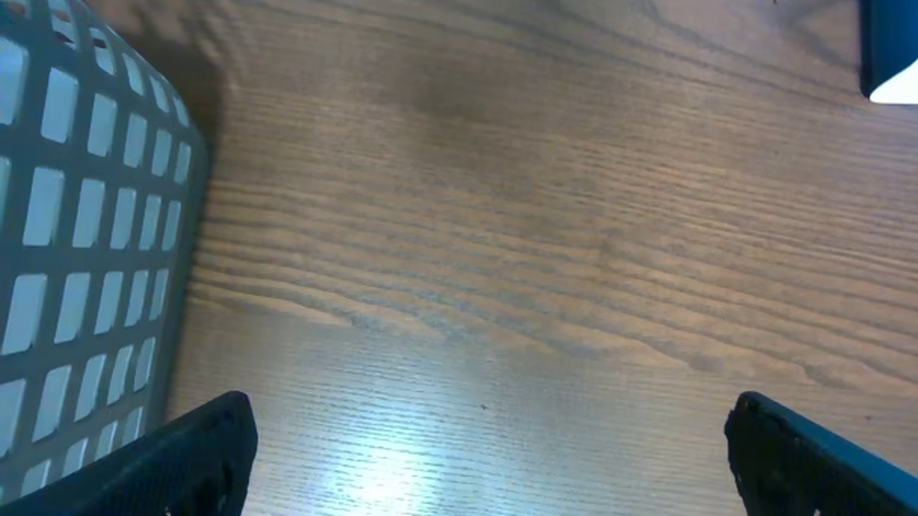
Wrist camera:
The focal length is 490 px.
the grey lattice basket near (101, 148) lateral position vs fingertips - 14.9 cm left
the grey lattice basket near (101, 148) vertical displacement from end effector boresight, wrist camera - 2.4 cm up
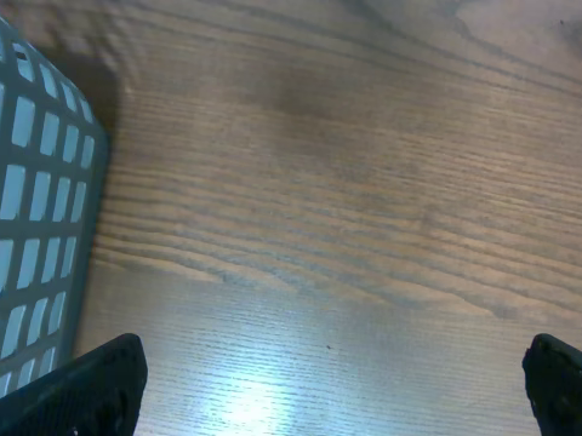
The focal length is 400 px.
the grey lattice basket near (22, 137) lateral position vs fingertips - 14.9 cm left
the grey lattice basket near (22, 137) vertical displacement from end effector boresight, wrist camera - 2.5 cm up
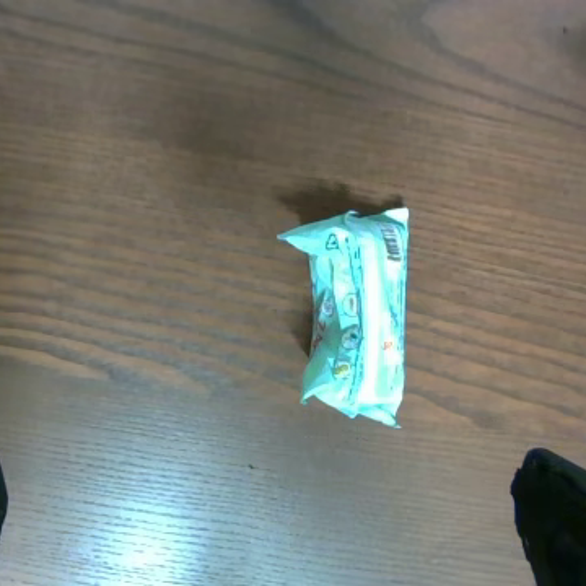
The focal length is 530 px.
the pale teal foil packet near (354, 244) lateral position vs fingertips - 5.3 cm right
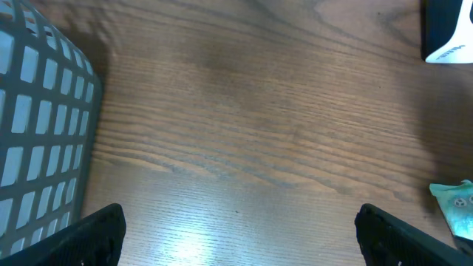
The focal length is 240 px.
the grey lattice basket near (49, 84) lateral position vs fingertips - 14.9 cm left
